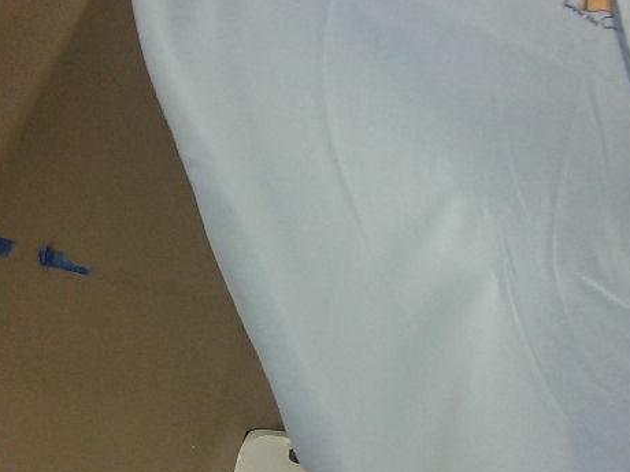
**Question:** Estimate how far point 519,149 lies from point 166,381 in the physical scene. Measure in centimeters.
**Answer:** 28.9cm.

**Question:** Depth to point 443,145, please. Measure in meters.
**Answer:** 0.424m.

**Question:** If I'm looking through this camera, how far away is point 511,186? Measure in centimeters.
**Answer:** 45.2cm.

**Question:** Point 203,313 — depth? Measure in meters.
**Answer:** 0.396m.

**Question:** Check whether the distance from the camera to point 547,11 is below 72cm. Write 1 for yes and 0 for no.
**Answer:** 1

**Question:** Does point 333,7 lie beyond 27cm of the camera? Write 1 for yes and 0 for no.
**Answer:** 1

